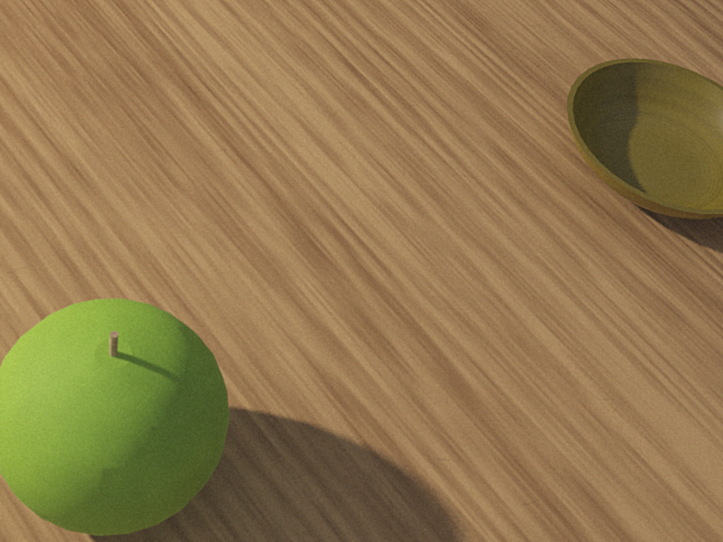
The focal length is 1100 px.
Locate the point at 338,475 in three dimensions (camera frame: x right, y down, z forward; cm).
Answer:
(-0.9, 7.6, 40.7)

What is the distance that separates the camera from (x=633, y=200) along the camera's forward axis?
51.0 centimetres

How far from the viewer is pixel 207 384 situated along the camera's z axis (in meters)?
0.350

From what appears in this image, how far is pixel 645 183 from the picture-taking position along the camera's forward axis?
53.7 centimetres

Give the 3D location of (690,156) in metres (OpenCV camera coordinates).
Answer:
(0.166, -0.058, 0.556)

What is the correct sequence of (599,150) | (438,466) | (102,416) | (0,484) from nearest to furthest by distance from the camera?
1. (102,416)
2. (0,484)
3. (438,466)
4. (599,150)

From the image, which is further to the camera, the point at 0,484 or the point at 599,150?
the point at 599,150

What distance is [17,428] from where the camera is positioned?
0.332 m

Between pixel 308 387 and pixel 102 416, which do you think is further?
pixel 308 387

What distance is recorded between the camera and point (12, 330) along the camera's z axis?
0.420m

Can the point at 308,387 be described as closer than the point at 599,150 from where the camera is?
Yes

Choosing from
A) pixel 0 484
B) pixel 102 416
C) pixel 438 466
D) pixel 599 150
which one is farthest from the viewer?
pixel 599 150

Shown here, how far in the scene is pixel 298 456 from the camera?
16.09 inches

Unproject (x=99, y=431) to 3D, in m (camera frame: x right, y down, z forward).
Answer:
(-0.078, 0.048, 0.326)

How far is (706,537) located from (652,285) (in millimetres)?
124

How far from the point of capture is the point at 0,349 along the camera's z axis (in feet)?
1.356

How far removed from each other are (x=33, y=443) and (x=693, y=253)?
0.323 m

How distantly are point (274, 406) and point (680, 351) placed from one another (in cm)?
18.2

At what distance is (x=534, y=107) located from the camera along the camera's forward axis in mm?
564

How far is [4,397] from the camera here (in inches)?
13.29

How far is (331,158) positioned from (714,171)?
19.5cm

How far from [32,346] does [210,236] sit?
137mm

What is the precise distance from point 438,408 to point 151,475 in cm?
13.8
